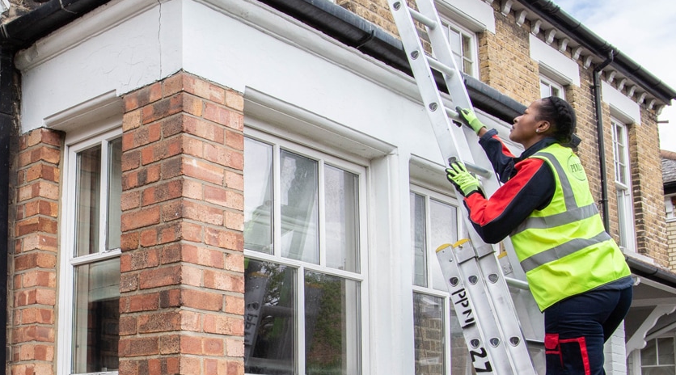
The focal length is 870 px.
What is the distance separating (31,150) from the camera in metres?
4.78

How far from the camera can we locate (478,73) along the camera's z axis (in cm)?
870

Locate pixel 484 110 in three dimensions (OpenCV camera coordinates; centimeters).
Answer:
(104, -55, 614)

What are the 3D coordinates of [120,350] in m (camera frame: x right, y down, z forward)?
(-1.01, 0.76, 4.02)

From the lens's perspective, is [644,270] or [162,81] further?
[644,270]

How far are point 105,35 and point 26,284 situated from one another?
1.38 m

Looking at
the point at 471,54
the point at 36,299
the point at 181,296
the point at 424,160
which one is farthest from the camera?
the point at 471,54

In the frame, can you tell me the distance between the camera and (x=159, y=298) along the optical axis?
388 centimetres

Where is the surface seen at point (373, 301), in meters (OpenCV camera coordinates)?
(0.21, 0.69, 5.21)

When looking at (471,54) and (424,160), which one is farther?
(471,54)

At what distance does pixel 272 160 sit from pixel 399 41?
3.60ft

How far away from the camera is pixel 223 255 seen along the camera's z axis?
4056mm

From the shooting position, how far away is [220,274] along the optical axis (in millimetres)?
4017

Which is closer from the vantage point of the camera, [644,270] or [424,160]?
[424,160]

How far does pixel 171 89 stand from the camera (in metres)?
4.08

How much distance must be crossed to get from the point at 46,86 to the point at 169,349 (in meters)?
1.81

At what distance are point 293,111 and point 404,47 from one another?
0.69 m

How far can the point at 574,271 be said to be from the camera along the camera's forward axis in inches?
139

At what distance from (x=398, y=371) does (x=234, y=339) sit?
1.35m

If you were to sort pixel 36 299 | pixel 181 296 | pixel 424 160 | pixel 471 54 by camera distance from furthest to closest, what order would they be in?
1. pixel 471 54
2. pixel 424 160
3. pixel 36 299
4. pixel 181 296

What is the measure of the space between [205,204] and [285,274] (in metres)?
0.88

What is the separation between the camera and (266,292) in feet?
15.1

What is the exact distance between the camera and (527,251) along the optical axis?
12.1 ft
